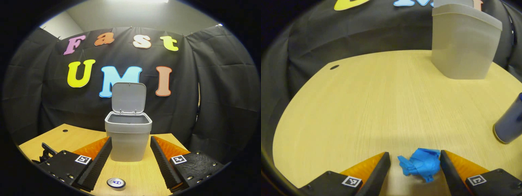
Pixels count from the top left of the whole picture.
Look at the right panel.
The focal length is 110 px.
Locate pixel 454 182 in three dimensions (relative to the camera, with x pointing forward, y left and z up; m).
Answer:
(0.056, -0.054, -0.087)

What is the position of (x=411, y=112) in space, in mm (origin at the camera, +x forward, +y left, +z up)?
(222, -42, -34)

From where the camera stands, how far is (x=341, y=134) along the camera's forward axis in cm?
19.6

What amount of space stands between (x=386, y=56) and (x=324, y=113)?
45.0 centimetres

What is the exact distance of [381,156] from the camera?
12.8 cm

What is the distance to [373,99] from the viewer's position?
0.883 ft

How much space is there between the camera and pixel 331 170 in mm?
133

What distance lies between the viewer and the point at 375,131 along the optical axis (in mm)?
196

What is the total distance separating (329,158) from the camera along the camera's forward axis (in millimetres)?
153

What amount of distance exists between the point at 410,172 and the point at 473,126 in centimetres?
16.5

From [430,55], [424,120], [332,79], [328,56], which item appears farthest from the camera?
[328,56]

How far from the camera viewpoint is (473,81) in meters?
0.299

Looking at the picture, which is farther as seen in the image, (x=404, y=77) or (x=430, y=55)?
(x=430, y=55)

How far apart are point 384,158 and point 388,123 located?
0.091 metres

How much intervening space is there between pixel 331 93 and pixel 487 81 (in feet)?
1.902

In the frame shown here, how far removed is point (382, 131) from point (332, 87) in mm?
285

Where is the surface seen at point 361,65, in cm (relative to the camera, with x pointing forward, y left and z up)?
(49.1, 15.0, 17.8)

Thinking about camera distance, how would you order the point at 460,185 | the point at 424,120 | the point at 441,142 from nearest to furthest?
the point at 460,185
the point at 441,142
the point at 424,120

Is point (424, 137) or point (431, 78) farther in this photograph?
point (431, 78)

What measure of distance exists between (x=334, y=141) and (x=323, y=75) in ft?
1.550

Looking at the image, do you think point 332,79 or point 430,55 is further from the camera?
point 430,55

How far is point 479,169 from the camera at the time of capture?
0.189 ft

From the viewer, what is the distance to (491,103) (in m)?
0.206
